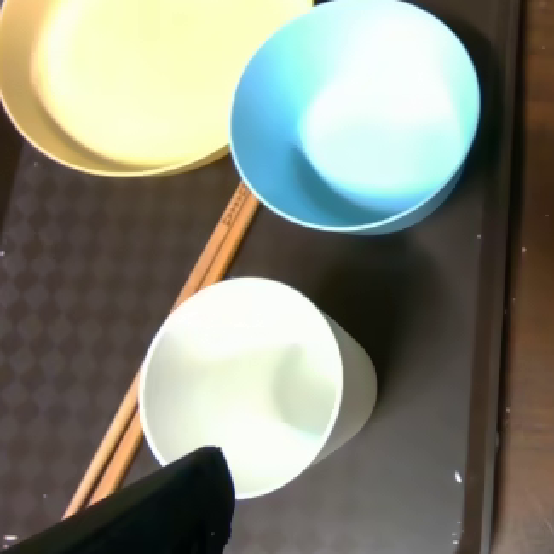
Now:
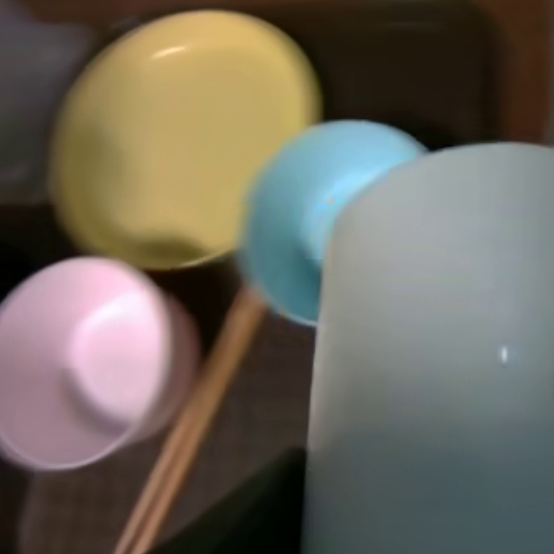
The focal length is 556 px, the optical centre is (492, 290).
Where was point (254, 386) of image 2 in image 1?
hidden
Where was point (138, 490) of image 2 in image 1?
[92, 437]
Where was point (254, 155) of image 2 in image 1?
[242, 50]
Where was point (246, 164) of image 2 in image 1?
[231, 59]
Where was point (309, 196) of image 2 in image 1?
[309, 90]
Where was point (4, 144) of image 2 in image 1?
out of view
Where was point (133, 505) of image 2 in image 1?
[85, 455]
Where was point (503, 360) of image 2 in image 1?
out of view
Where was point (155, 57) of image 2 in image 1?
out of view
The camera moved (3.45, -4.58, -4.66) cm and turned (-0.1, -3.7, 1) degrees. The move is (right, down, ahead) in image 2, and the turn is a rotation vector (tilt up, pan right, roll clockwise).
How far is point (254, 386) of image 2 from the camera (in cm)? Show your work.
Same point in image 1: hidden, so can't triangulate
Estimated depth ≈ 34.2 cm
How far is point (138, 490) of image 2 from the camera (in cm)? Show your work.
Same point in image 1: (92, 437)
Lens distortion: small
With the camera's turn undone = (92, 437) rotated by (0.1, 3.7, -1) degrees = (147, 436)
Disparity in y = 436 - 490 = -54 px
Pixels from centre = 436 - 290 = 146 px
Depth = (focal length · move down - pixels from centre · move ahead) / disparity = (556 · (-4.58) - 146 · (-4.66)) / (-54) = (-2546.48 - (-680.36)) / (-54) = -1866.12 / (-54) = 34.6 cm
